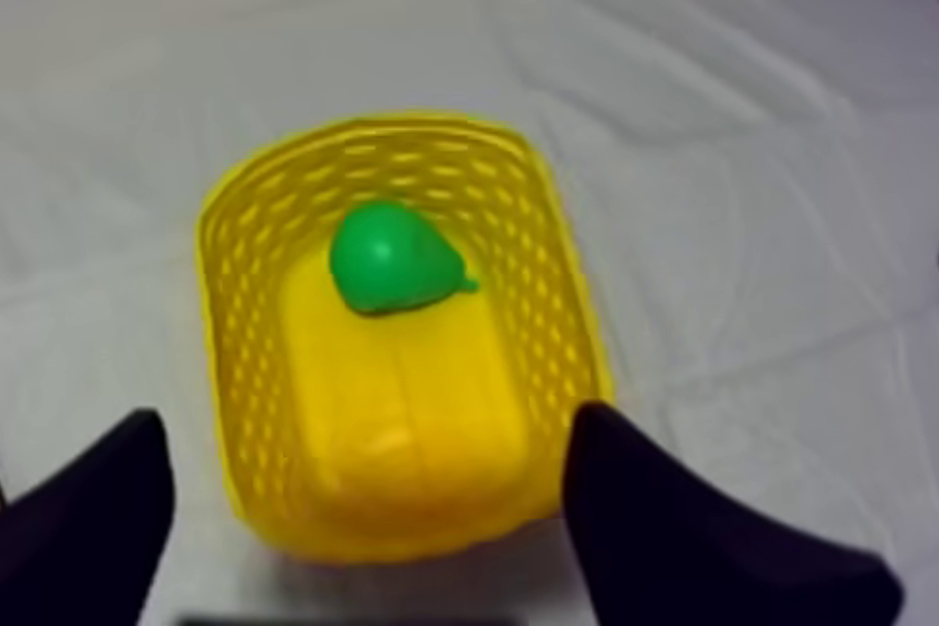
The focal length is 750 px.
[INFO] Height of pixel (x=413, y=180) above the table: 5.3 centimetres.
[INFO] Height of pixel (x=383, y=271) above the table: 4.8 centimetres.
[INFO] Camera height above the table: 41.7 centimetres.
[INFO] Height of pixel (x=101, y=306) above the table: 0.0 centimetres.
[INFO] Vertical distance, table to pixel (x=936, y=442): 0.0 centimetres.
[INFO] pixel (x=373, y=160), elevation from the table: 7.4 centimetres.
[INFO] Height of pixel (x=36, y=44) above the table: 3.0 centimetres.
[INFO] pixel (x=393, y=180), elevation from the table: 5.4 centimetres.
